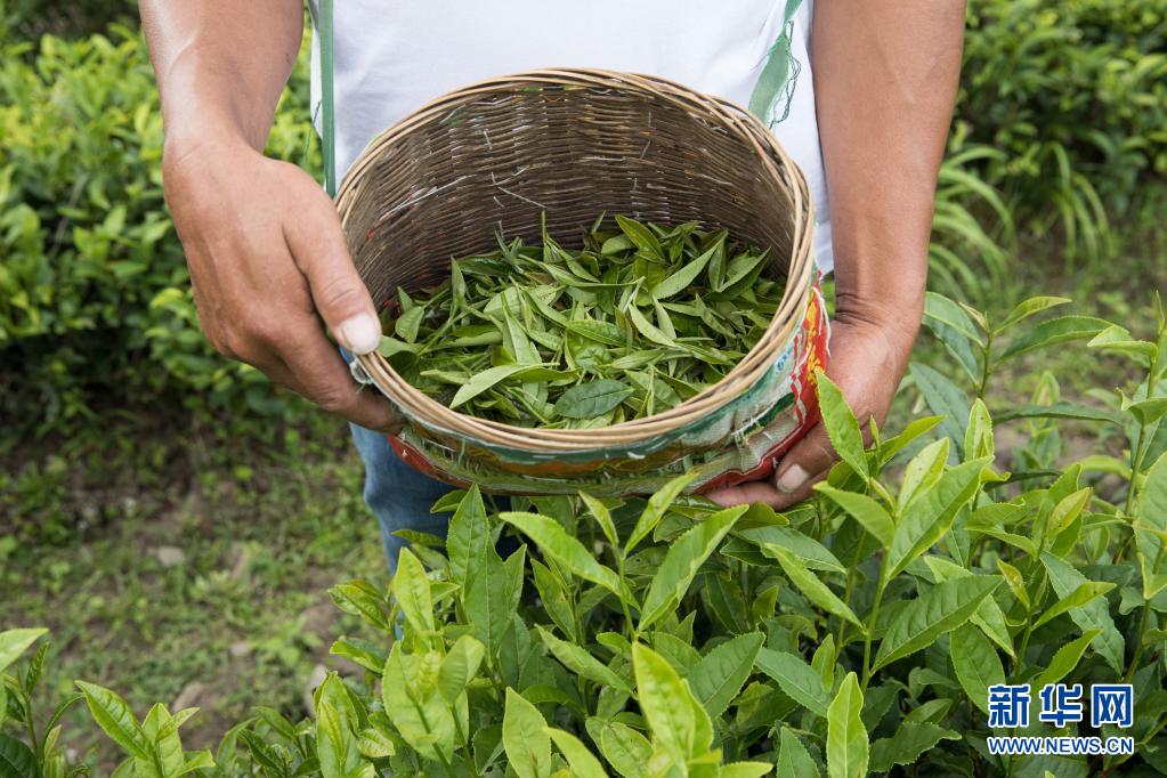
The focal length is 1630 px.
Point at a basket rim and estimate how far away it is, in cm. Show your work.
Location: (682, 411)
Edge pixels: (357, 358), (809, 194)
Apparent span = sqrt((809 - 357)^2 + (358 - 194)^2) = 481 px
Real span ≈ 24.0 cm
Distance from the camera = focal length * real span / apparent span = 1630 * 24.0 / 481 = 81.3 cm
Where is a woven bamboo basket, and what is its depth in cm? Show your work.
Location: (568, 185)
Edge pixels: (355, 261), (807, 195)
Apparent span = sqrt((807 - 355)^2 + (261 - 195)^2) = 457 px
Real span ≈ 26.6 cm
Distance from the camera = focal length * real span / apparent span = 1630 * 26.6 / 457 = 94.9 cm
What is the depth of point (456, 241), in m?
1.018
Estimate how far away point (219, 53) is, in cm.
90.6
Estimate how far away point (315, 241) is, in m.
0.811
